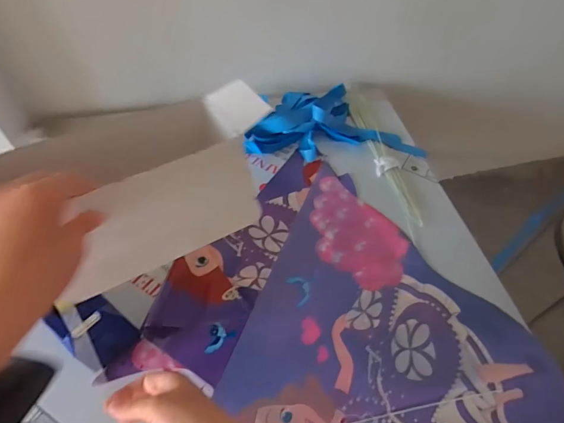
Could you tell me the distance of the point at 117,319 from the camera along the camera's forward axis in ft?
1.614

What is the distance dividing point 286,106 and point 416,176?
0.348 m

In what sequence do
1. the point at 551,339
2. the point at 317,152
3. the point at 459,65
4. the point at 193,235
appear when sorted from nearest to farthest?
1. the point at 193,235
2. the point at 317,152
3. the point at 551,339
4. the point at 459,65

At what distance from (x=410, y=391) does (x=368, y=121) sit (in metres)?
0.571

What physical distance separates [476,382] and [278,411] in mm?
278

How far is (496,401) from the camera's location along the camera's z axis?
18.65 inches

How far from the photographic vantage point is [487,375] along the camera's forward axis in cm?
48.7

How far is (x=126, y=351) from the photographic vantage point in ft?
1.717

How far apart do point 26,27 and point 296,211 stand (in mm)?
658

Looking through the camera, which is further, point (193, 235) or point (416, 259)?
point (416, 259)

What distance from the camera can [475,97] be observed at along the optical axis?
1440 mm

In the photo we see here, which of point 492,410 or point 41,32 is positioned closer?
point 492,410

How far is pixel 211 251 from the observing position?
2.027ft

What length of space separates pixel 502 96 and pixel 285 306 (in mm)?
1350

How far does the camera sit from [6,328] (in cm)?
23.4

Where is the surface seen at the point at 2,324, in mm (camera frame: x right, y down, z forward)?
(-164, 67, 233)

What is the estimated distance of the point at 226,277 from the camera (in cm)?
59.3

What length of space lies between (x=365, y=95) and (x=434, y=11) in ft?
2.725

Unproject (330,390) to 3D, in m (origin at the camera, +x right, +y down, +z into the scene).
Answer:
(0.066, 0.242, 0.488)

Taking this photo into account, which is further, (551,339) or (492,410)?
(551,339)

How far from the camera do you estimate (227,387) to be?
1.626 ft

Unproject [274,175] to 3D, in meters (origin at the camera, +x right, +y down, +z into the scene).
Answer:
(-0.012, -0.072, 0.734)

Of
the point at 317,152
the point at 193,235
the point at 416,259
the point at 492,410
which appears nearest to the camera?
the point at 193,235
